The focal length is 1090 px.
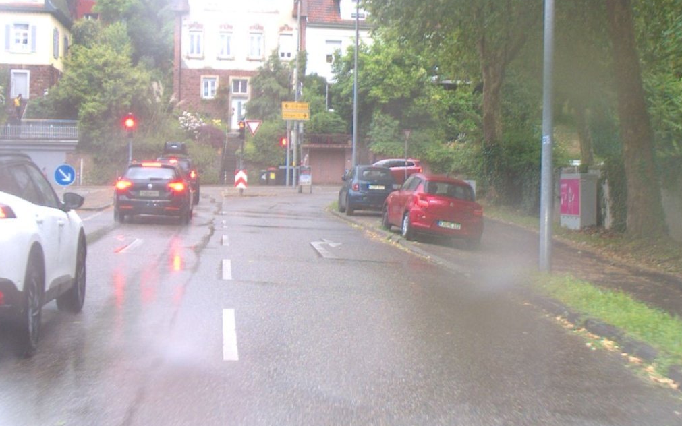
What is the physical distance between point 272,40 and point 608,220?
163 feet

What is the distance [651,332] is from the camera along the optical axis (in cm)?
978

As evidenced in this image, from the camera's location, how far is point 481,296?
1403 cm

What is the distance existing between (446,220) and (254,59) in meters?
55.7

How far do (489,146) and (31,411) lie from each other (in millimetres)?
33047

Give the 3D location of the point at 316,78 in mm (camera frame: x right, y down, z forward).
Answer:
(-1723, -9128, 77553)

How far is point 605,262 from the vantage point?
74.8ft

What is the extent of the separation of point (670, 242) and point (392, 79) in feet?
158

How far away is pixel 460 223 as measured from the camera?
2381 cm

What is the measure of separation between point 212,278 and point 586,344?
234 inches

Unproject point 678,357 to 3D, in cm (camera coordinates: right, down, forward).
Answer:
(274, 112, 875)

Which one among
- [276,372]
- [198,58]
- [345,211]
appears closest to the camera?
[276,372]

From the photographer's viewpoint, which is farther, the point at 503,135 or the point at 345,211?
the point at 503,135

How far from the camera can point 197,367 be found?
8252 millimetres

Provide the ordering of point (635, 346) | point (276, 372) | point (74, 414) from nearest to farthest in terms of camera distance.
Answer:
1. point (74, 414)
2. point (276, 372)
3. point (635, 346)

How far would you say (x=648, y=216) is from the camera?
24.5 m

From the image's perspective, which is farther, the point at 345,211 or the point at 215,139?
the point at 215,139

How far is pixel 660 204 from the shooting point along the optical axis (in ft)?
80.7

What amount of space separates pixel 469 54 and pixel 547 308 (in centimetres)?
3361

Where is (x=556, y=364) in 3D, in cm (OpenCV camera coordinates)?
(178, 119, 896)

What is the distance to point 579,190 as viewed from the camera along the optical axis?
31541mm

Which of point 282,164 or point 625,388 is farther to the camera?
point 282,164

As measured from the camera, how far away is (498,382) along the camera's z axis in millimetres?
8005
